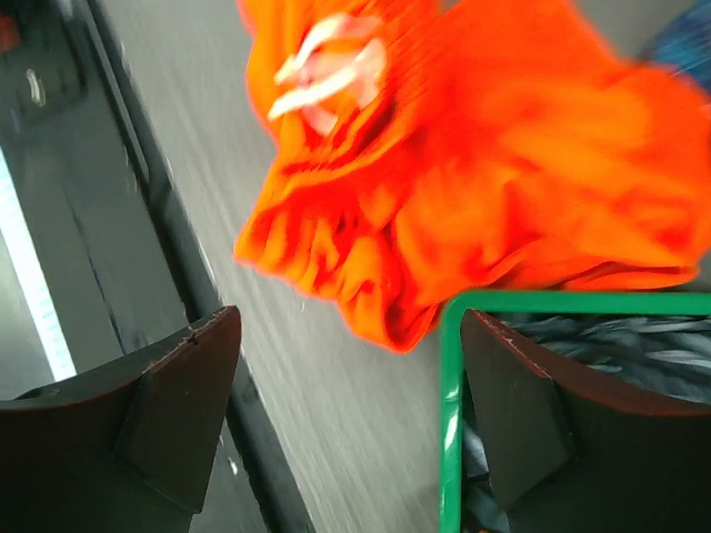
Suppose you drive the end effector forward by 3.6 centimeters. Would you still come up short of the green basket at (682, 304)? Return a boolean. True
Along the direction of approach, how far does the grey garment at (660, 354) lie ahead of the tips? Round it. 3 centimeters
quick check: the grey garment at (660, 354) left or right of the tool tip Right
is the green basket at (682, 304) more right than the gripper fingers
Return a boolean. True
